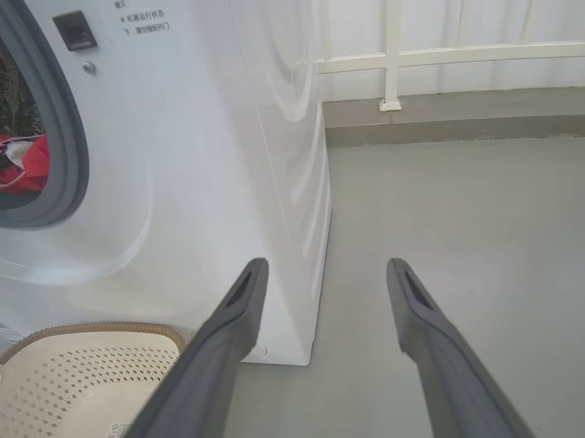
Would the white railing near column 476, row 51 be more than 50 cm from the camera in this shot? Yes
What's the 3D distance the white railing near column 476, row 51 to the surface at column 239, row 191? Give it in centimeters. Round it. Best guess: 113 cm.
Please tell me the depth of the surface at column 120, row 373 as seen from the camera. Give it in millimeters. It's roughly 503 mm from the lens.
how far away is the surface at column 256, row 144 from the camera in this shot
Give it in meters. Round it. I'd estimate 0.26 m.
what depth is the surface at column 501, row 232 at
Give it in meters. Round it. Close to 0.64 m.
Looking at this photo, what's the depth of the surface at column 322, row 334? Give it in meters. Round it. 0.52 m from the camera.
